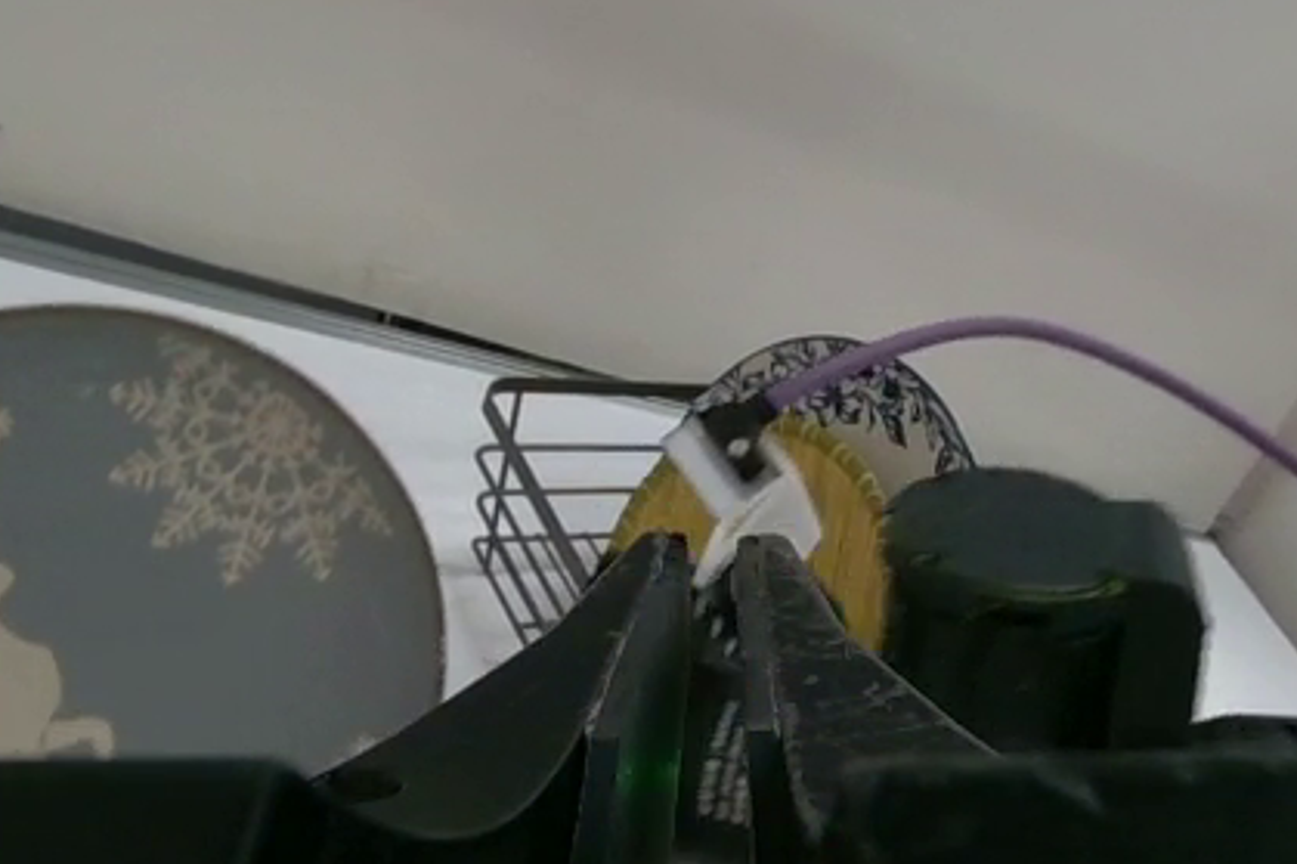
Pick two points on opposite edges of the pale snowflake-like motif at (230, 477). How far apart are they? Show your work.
Physical size ≈ 8.0 cm
Opposite edges: (133, 381), (326, 573)
Apparent size = √((326 - 133)² + (573 - 381)²) = 272 px
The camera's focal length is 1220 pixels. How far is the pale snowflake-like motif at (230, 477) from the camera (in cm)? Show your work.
Depth = focal length · physical size / apparent size = 1220 · 8.0 / 272 = 35.9 cm
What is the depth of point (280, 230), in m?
0.758
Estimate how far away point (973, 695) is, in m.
0.262
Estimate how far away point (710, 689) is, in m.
0.321
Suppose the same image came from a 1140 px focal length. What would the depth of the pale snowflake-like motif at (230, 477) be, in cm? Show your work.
Depth = focal length · physical size / apparent size = 1140 · 8.0 / 272 = 33.5 cm
